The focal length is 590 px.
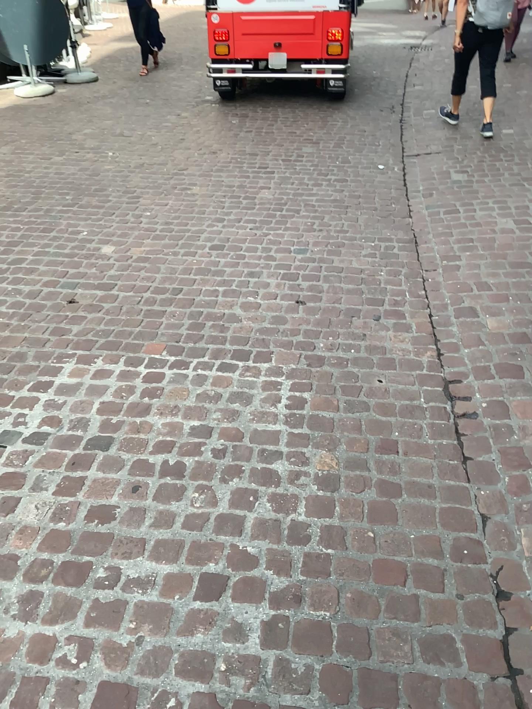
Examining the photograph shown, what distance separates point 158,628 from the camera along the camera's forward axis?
1533mm

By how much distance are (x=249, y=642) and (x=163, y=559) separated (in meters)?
0.36

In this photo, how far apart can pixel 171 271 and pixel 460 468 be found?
198 centimetres

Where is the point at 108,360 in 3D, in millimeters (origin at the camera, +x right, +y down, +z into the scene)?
(-693, 58, 2609)

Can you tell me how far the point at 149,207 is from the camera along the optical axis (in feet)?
13.7

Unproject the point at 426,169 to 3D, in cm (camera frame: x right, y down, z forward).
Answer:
(130, -143, 474)

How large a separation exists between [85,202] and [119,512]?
120 inches

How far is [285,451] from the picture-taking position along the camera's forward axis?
2084 mm

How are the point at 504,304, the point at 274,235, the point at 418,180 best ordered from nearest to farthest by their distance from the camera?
the point at 504,304
the point at 274,235
the point at 418,180

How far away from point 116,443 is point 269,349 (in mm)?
824

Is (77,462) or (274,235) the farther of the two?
(274,235)

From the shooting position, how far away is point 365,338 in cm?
269

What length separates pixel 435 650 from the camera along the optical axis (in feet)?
4.79

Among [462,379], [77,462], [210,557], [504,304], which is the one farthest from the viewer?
[504,304]

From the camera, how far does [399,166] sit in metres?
4.82

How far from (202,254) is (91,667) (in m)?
2.45

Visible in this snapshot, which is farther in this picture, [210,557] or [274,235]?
[274,235]

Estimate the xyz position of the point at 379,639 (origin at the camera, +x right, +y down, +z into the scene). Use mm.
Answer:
(289, 738, 1484)

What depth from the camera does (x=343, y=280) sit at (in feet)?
10.5

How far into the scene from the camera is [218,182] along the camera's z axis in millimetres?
4586

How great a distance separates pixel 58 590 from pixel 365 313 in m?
1.85

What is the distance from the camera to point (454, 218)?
12.6 ft
